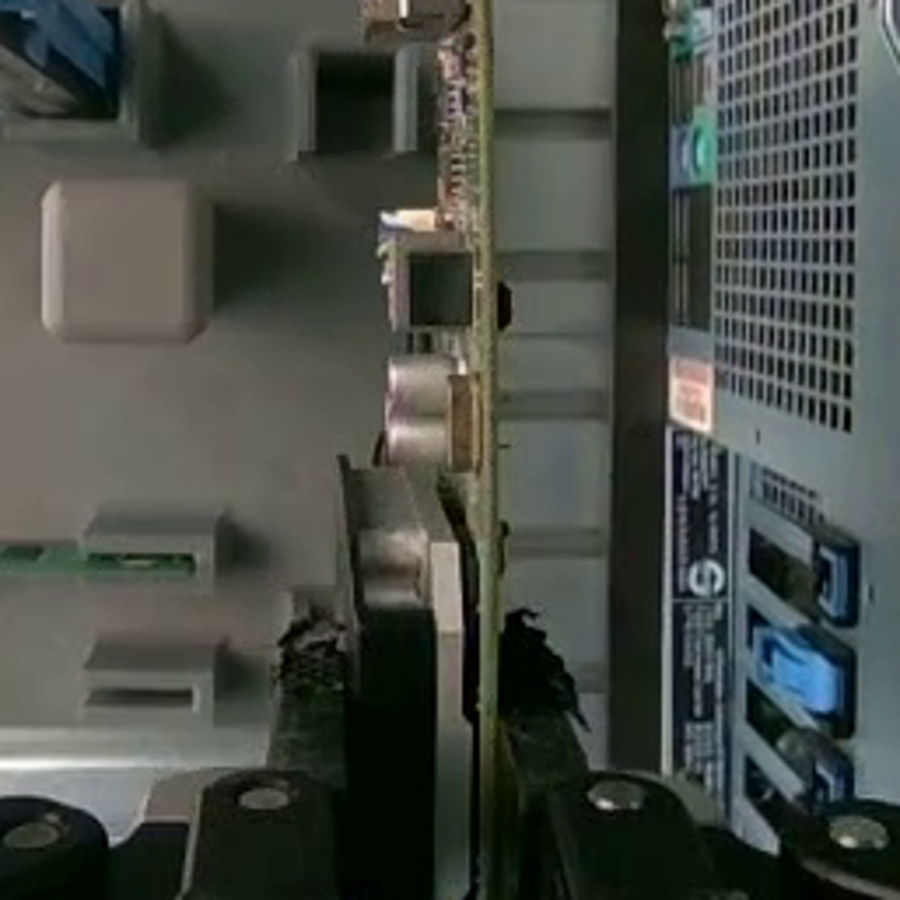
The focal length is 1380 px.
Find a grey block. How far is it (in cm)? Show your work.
Location: (124, 243)
Opposite edges: (43, 260), (211, 260)
Span in the image = 211 − 43 = 168 px
Actual span ≈ 3.0 cm
Distance = focal length × actual span / span in the image = 1380 × 3.0 / 168 = 24.6 cm
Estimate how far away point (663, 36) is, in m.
0.367
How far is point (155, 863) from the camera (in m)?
0.103
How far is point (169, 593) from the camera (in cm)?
38.3
